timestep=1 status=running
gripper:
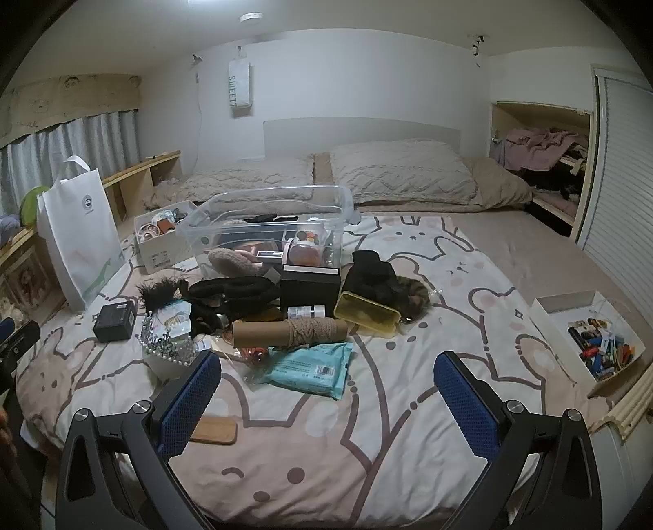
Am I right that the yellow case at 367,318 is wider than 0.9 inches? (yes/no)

yes

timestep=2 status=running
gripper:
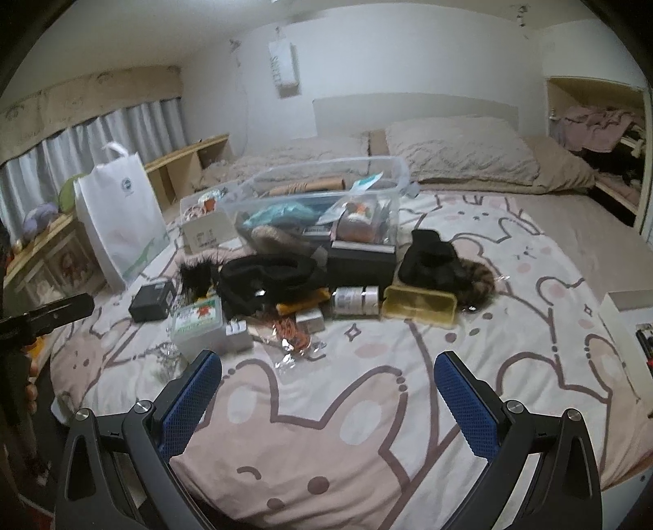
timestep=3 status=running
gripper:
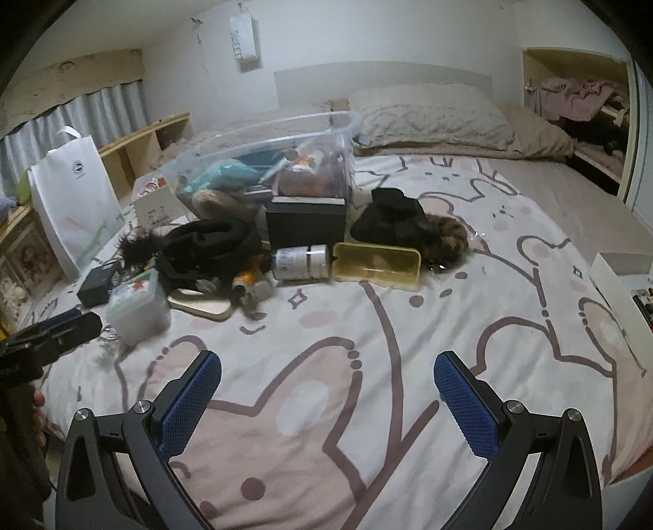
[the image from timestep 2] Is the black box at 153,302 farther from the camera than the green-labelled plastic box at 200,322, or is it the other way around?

the black box

